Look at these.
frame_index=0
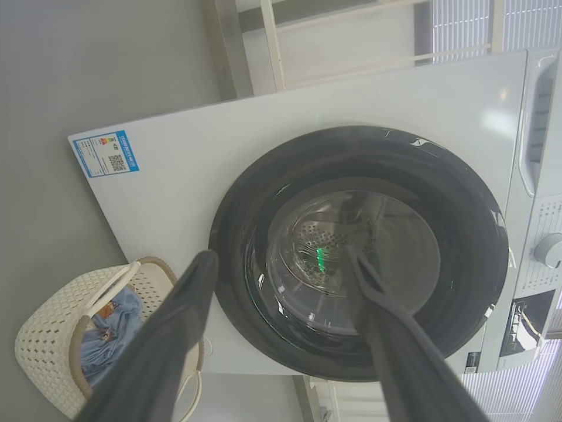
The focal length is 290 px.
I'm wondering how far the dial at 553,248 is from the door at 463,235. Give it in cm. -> 16.0
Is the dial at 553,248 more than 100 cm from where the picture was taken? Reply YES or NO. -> NO
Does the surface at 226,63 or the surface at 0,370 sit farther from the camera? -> surface at 226,63
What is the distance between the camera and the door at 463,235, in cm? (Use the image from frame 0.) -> 42.2
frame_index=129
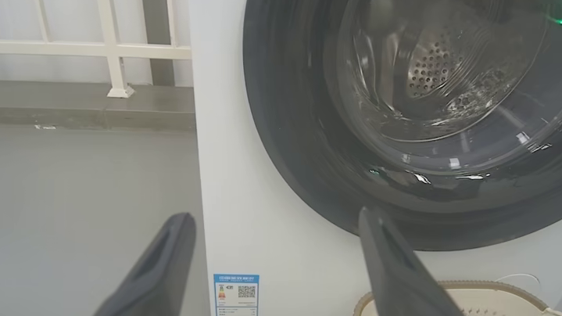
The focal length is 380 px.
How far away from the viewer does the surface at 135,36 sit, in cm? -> 128.9
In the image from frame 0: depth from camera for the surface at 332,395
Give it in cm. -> 191.7
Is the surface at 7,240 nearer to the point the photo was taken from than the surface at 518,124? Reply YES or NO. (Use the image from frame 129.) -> NO
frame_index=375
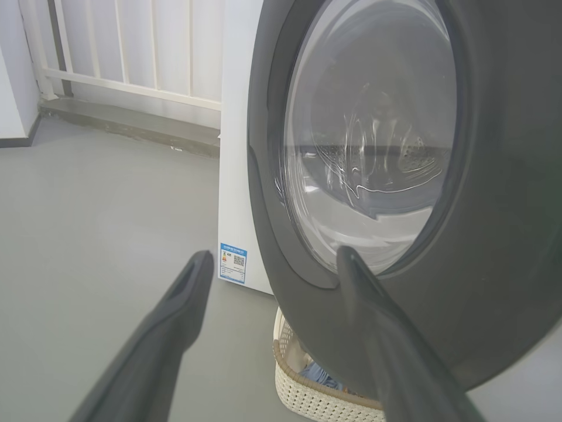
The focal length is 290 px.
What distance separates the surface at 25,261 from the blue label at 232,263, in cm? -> 53.9
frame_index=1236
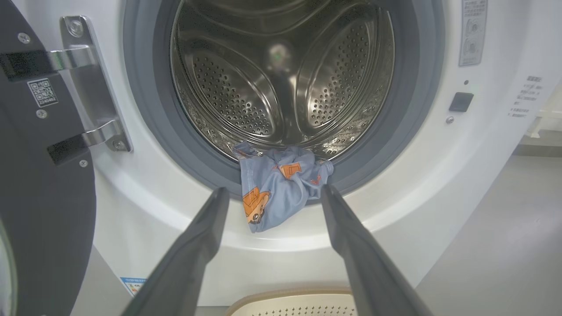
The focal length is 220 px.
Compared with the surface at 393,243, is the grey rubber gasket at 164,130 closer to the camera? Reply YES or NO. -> YES
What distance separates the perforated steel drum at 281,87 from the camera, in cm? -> 56.0
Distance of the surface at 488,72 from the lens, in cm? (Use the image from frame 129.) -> 47.4
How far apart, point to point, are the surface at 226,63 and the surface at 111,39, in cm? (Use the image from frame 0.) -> 50.2
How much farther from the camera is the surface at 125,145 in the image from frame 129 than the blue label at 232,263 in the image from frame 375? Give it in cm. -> 48.1
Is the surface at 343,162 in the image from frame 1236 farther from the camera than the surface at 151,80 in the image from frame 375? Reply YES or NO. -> NO
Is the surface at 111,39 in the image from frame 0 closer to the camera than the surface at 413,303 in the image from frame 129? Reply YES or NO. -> NO
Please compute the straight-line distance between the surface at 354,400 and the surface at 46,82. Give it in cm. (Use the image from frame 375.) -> 222.6
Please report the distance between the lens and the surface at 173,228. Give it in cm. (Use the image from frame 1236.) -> 31.3
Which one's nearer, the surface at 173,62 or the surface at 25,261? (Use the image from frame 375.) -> surface at 25,261
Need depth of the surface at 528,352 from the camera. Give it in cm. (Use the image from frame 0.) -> 53.7
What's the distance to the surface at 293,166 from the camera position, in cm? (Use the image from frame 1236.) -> 32.3
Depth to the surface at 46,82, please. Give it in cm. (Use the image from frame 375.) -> 168.9
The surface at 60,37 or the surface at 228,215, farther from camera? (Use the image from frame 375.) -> surface at 60,37
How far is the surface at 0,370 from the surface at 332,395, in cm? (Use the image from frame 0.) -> 203.2
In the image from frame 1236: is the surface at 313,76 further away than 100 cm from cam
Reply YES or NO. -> NO
